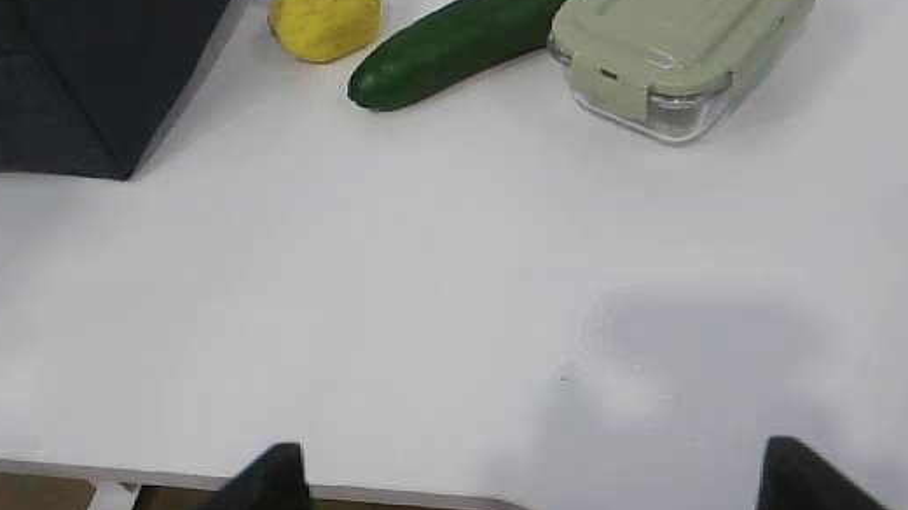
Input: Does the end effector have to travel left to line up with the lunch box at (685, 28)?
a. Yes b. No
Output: b
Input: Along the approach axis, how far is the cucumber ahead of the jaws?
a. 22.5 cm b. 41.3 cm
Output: b
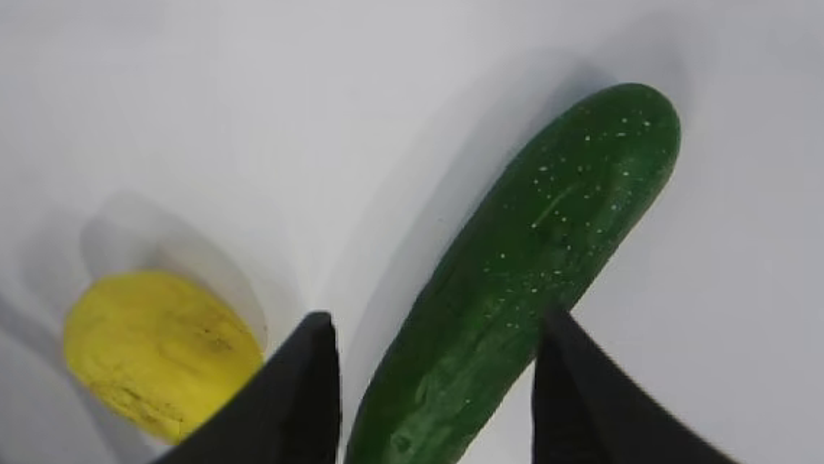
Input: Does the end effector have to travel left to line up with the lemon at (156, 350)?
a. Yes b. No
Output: a
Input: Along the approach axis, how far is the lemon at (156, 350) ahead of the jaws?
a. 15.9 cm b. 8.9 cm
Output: b
